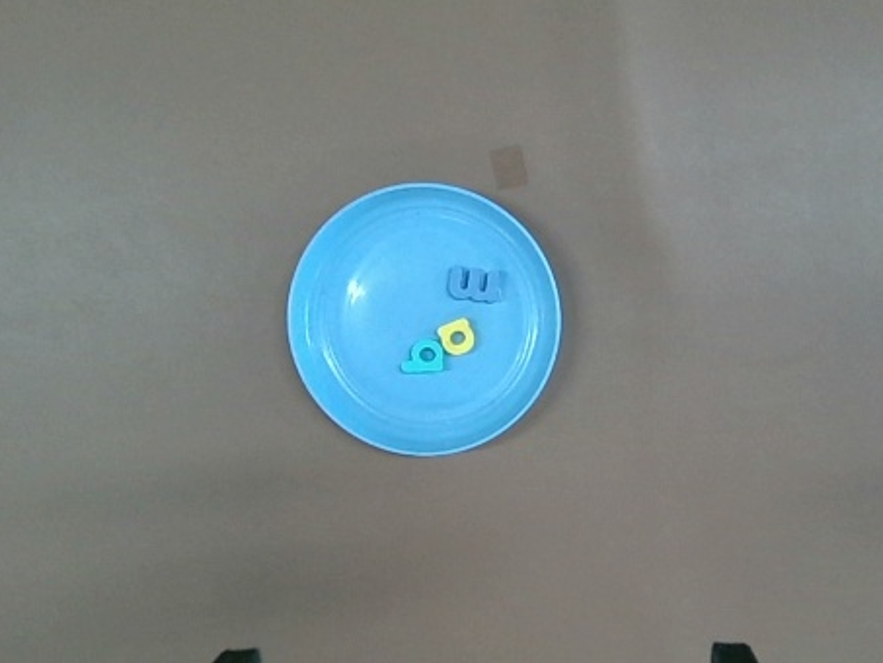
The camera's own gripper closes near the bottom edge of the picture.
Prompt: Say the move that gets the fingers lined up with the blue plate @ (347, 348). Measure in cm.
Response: Aligning the claw with the blue plate in the tool frame takes 13.3 centimeters left and 4.7 centimeters up.

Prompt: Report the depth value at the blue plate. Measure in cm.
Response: Along the camera's viewing axis, the blue plate is 56.7 centimeters out.

